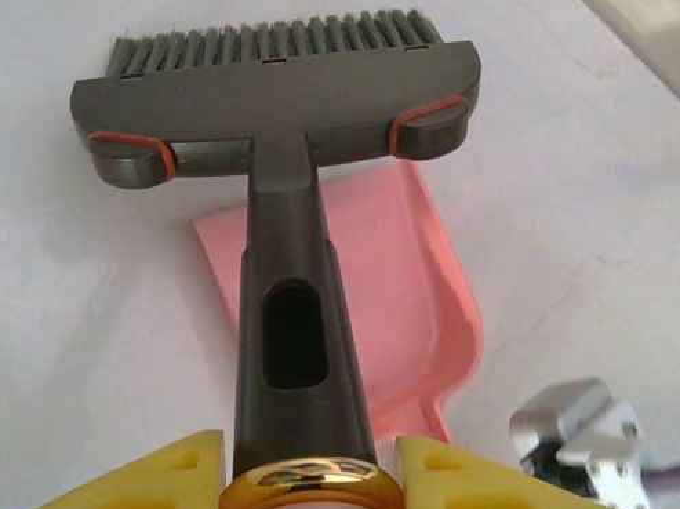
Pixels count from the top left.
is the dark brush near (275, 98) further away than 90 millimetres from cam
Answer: Yes
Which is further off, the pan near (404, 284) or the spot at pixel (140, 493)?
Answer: The pan near (404, 284)
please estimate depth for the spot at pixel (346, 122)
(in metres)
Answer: 0.168 metres
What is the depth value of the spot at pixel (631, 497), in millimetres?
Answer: 170 millimetres
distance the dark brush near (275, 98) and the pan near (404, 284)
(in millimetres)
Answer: 167 millimetres
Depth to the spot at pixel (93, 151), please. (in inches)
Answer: 6.4 inches
